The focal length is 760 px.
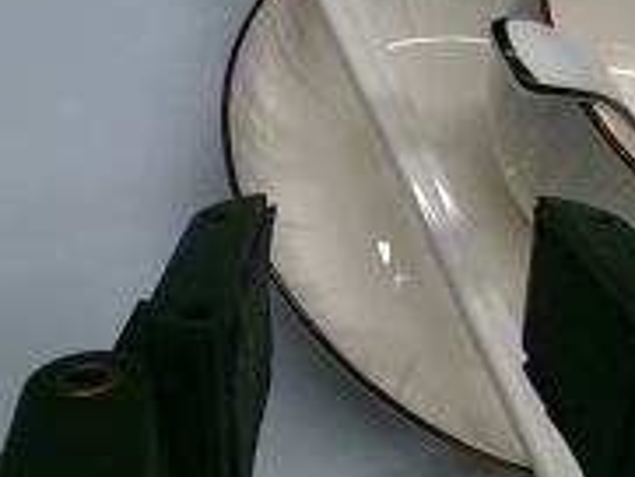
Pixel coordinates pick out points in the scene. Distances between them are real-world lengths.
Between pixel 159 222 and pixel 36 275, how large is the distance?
3.4 cm

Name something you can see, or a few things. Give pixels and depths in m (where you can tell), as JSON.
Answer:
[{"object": "white chopsticks", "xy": [433, 198]}, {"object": "white spoon", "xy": [570, 64], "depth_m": 0.146}]

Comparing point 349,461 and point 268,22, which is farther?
point 268,22

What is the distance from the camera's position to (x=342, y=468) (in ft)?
0.608

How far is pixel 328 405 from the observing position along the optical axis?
0.192 metres

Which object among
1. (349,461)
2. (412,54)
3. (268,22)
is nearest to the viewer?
(349,461)

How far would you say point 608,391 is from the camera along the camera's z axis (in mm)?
84

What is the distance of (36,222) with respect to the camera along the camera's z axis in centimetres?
19.9

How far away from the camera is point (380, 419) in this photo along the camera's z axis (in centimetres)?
19.4

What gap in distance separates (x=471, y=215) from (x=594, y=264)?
0.136 m

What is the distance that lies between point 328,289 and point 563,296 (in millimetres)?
105

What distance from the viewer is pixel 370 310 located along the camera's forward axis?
0.199 m

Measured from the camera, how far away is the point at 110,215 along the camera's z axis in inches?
8.06

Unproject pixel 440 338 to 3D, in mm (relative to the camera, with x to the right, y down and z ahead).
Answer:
(33, 27, 201)

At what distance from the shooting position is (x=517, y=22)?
5.63 inches

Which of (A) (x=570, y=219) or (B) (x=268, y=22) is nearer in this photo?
(A) (x=570, y=219)

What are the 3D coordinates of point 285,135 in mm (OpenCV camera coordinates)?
(-8, -29, 215)

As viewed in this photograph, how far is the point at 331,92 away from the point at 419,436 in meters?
0.104
